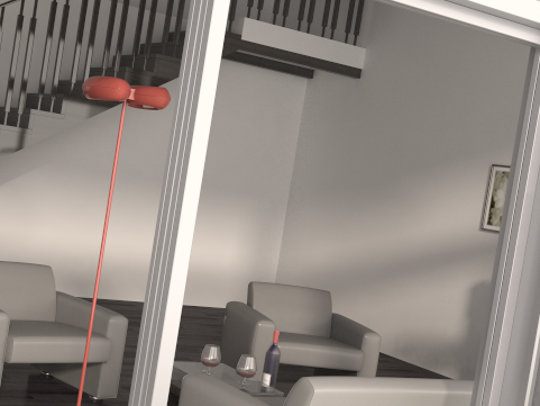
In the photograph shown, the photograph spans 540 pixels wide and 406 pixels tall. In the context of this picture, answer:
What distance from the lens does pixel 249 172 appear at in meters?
11.1

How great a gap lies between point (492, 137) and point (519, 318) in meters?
5.02

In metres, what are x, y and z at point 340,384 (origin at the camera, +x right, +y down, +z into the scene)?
(0.29, 0.75, 4.09)

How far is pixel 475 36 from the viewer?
912cm

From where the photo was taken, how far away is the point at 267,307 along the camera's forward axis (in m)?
7.39

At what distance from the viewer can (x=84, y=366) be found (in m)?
4.23

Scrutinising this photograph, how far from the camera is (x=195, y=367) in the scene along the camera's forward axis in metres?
5.72

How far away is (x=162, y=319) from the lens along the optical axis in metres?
3.08

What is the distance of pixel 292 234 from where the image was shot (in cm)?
1120

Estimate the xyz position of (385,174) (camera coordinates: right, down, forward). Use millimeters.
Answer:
(1154, -279, 9952)

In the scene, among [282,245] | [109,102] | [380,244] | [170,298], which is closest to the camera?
[170,298]

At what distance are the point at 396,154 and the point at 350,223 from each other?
3.07ft

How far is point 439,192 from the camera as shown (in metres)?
9.26

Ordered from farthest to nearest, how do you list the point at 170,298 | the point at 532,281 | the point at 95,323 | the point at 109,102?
the point at 109,102 > the point at 95,323 > the point at 532,281 > the point at 170,298

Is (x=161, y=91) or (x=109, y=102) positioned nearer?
(x=161, y=91)

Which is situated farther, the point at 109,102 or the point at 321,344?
the point at 109,102

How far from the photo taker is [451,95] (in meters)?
9.29

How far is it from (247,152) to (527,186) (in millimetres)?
7187

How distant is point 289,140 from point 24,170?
10.1 ft

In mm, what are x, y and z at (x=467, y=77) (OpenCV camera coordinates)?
(1807, -1149, 9144)

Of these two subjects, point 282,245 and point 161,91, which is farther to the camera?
point 282,245

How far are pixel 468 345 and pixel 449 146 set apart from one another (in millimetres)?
1844

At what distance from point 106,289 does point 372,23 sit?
3919mm
